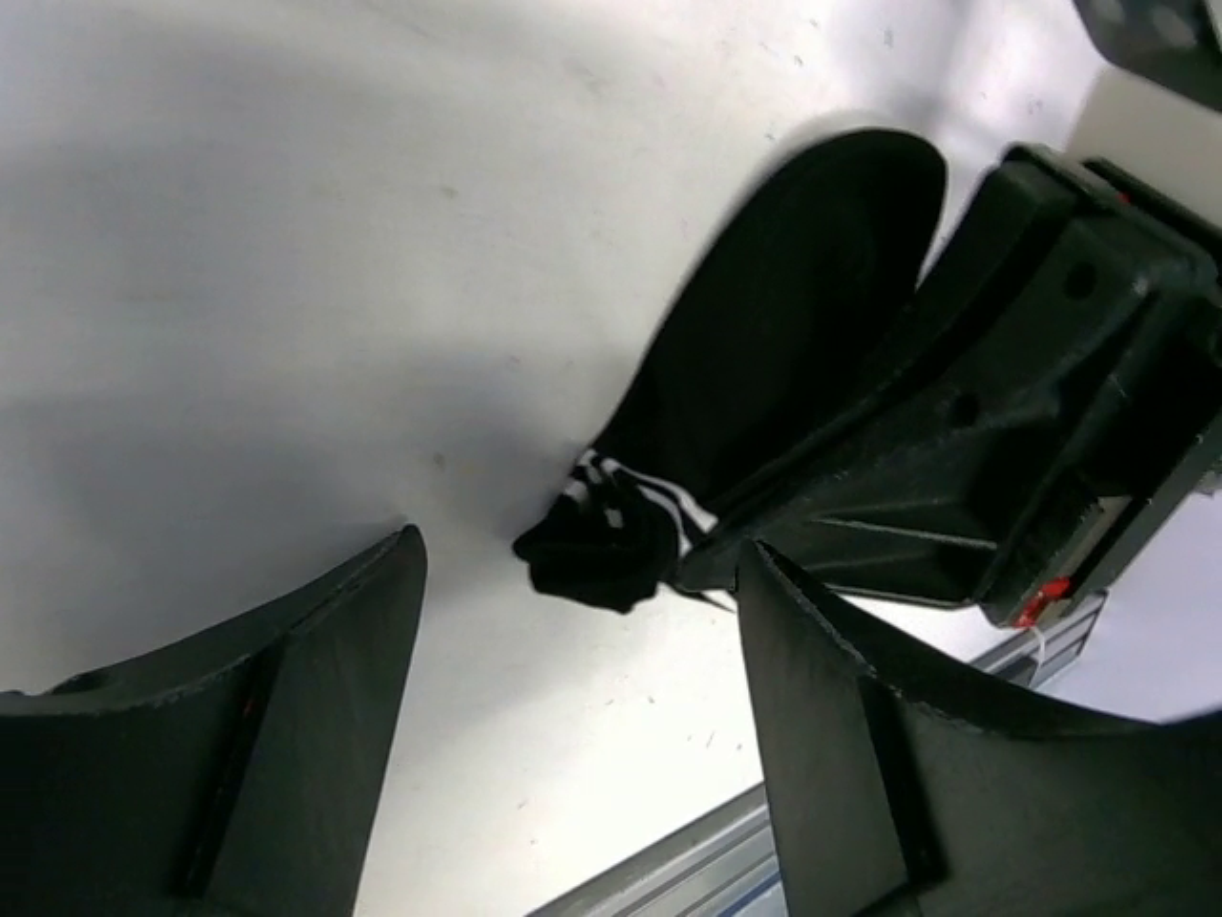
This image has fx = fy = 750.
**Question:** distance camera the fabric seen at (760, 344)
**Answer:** 195 mm

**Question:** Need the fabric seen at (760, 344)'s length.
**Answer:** 147 mm

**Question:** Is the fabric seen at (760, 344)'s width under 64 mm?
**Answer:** yes

